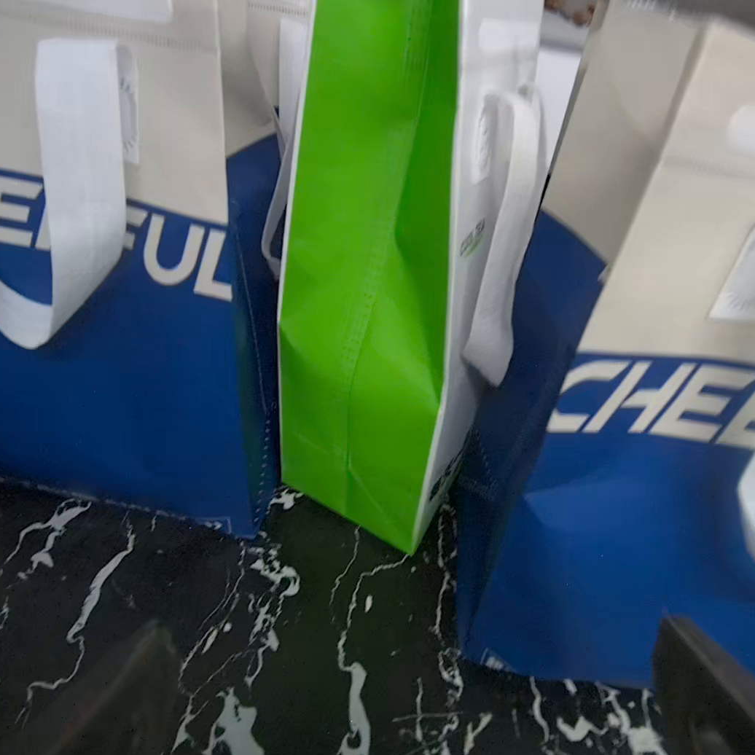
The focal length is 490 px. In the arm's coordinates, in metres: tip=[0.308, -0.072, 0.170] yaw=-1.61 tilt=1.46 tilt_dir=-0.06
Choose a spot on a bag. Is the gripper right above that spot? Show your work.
Bag: at (417, 143)
Going straight down, the gripper lands: below the picture
Error right in the picture ≈ -0.010 m
Error up in the picture ≈ 0.154 m
Picture right, in the arm's axes = (cos(yaw), sin(yaw)) = (cos(-1.61), sin(-1.61)) = (-0.039, -0.999)
Picture up, in the arm's axes = (-sin(yaw), cos(yaw)) = (0.999, -0.039)
Move = error right · picture right + error up · picture up = -0.010 · (-0.039, -0.999) + 0.154 · (0.999, -0.039) = (0.154, 0.004) m
Goal = tip + move = (0.308, -0.072) + (0.154, 0.004) = (0.462, -0.068) m
Length of the move = √(0.154² + 0.004²) = 0.154 m
Lined up (within 0.02 m)? 0.154 ≥ 0.02, so no
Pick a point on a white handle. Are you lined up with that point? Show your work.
White handle: at (490, 334)
Going straight down, the gripper lands: below the picture
Error right in the picture ≈ 0.034 m
Error up in the picture ≈ 0.139 m
Picture right, in the arm's axes = (cos(yaw), sin(yaw)) = (cos(-1.61), sin(-1.61)) = (-0.039, -0.999)
Picture up, in the arm's axes = (-sin(yaw), cos(yaw)) = (0.999, -0.039)
Move = error right · picture right + error up · picture up = 0.034 · (-0.039, -0.999) + 0.139 · (0.999, -0.039) = (0.138, -0.039) m
Goal = tip + move = (0.308, -0.072) + (0.138, -0.039) = (0.446, -0.111) m
Length of the move = √(0.138² + (-0.039)²) = 0.143 m
Lined up (within 0.02 m)? 0.143 ≥ 0.02, so no
